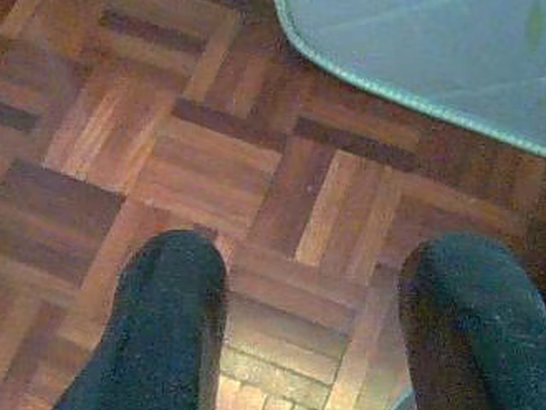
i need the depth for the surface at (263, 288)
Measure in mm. 627 millimetres.
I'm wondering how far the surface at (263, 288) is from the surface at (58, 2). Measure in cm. 40.1 centimetres.
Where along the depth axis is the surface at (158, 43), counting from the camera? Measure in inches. 28.8 inches.
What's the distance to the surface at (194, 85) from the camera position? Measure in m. 0.710 metres.
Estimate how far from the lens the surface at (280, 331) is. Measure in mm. 612 millimetres.
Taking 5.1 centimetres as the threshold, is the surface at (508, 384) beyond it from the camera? Yes.
